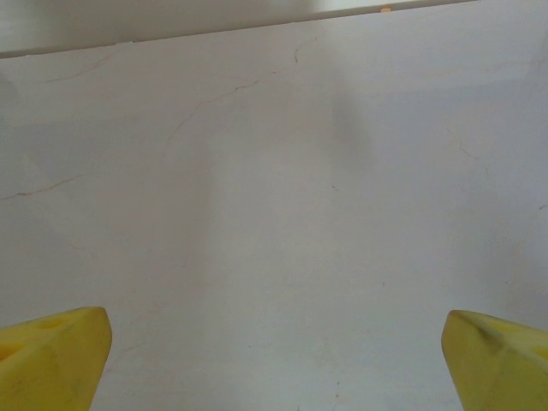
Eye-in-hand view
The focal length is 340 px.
- Can you tell if the spot at <463, 181> is more than 40 cm away from the camera? Return a boolean.
- false
- Which is closer to where the photo was taken from, the spot at <110, 164> or the spot at <298, 275>?
- Out of the spot at <110, 164> and the spot at <298, 275>, closest to the camera is the spot at <298, 275>.
- What is the distance between the camera and the spot at <229, 37> (centimetres)? A rough figure will do.
- Looking through the camera, the spot at <229, 37> is about 36 cm away.
- What's the camera's distance to the spot at <399, 397> (centimetres)? A rough figure will do.
- The spot at <399, 397> has a depth from the camera of 13 cm.
- How far back from the lens is the spot at <33, 388> (centimetres)? A rough figure will do.
- The distance from the camera to the spot at <33, 388> comes out to 7 cm.
